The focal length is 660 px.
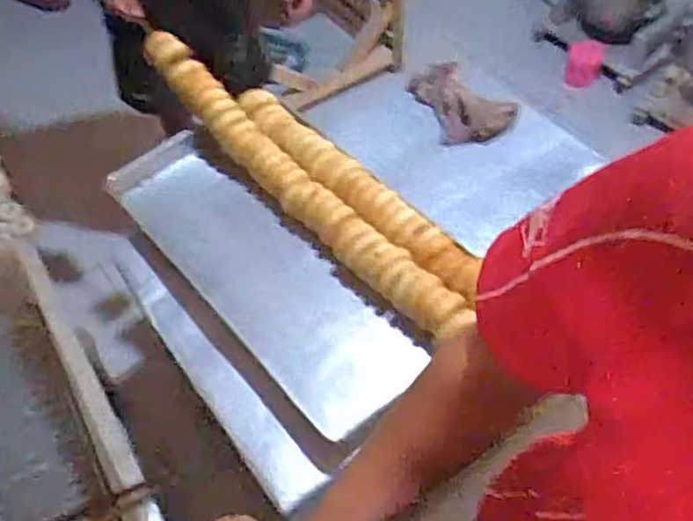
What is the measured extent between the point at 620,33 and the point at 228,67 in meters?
1.371

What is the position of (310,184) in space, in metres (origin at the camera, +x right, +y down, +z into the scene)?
(-0.061, -0.131, 1.139)

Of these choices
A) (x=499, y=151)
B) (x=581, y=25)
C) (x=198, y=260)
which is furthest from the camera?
(x=581, y=25)

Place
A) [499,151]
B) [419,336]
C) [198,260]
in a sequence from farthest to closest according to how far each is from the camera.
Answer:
[499,151], [198,260], [419,336]

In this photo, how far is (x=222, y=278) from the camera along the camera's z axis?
1.112 metres

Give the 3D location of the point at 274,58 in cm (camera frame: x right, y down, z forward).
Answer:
(-25.4, -71.5, 234.1)

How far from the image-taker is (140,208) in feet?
3.918

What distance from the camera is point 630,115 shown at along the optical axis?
2366 mm

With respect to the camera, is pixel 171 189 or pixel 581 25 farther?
pixel 581 25

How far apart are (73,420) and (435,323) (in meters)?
0.545

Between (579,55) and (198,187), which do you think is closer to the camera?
(198,187)

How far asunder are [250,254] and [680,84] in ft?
6.128

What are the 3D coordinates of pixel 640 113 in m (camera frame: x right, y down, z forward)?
(1.055, -0.525, 2.370)

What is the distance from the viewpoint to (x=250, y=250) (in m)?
1.162

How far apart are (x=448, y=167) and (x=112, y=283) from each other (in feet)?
3.894

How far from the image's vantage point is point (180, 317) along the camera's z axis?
3.420 ft

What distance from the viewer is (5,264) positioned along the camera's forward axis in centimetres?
102.7

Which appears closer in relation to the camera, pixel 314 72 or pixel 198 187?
pixel 198 187

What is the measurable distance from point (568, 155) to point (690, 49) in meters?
1.371

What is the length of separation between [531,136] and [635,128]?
4.245ft

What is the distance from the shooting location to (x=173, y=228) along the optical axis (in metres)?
1.188

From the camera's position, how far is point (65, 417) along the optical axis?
959 mm

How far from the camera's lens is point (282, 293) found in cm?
110.7
